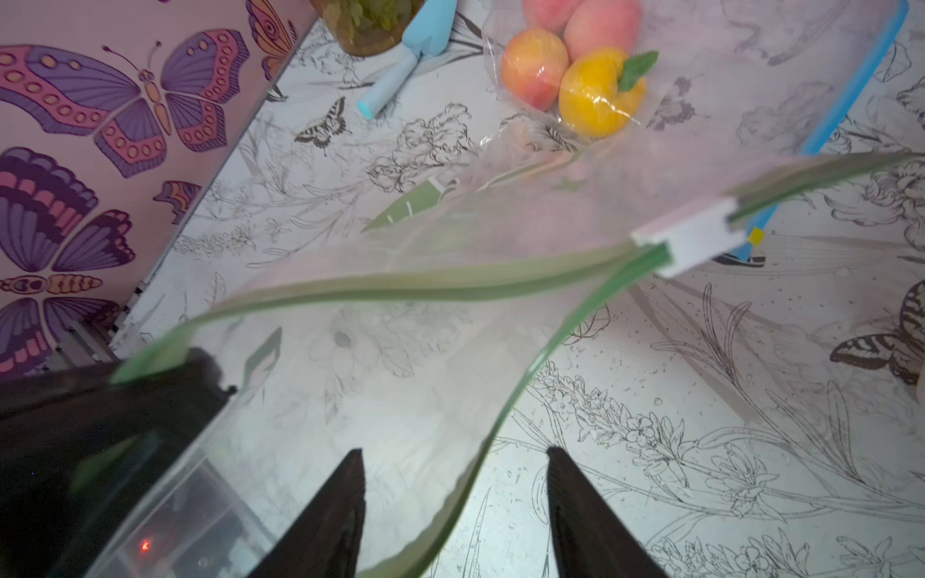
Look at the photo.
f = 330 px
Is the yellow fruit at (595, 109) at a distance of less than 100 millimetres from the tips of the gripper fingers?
No.
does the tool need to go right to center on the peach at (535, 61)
Yes.
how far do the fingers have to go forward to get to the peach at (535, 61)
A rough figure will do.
Still 12 inches.
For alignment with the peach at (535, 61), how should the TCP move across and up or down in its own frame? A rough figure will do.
Move 3 inches to the right and 5 inches up.
